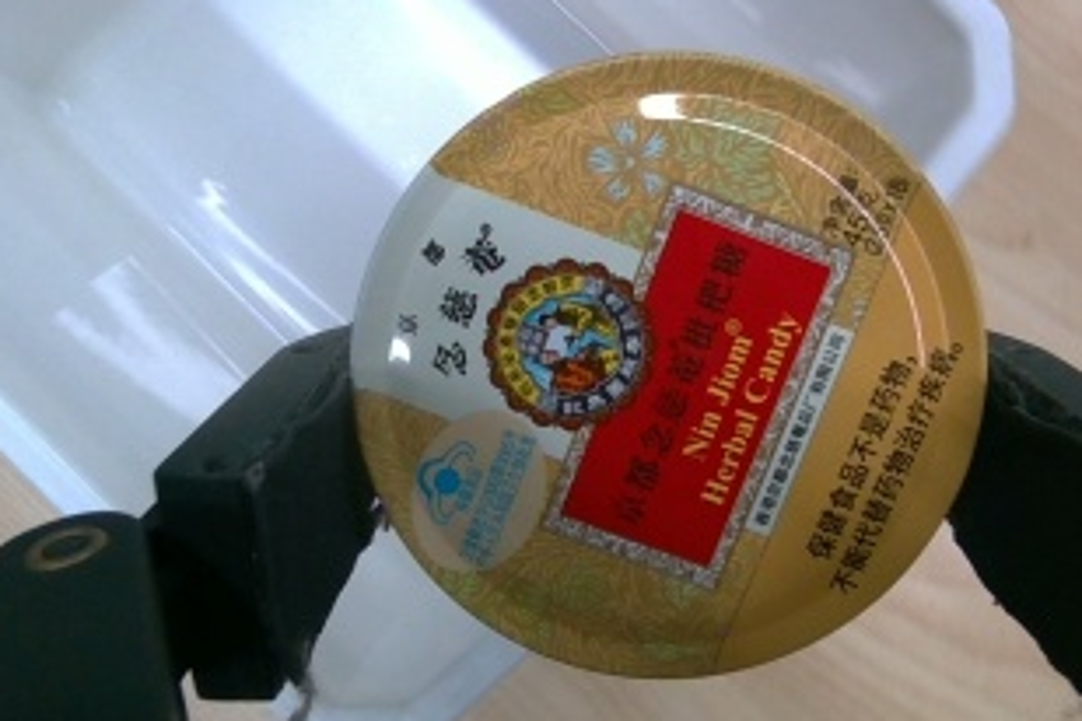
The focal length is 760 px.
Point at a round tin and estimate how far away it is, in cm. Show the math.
Pixel: (670, 327)
Edge pixels: (355, 364), (982, 364)
Span in pixels = 982 - 355 = 627 px
Physical span: about 6.3 cm
Depth = focal length * physical span / span in pixels = 760 * 6.3 / 627 = 7.6 cm
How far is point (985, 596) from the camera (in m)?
0.255
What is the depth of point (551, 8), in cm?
26.3
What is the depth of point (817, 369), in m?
0.075
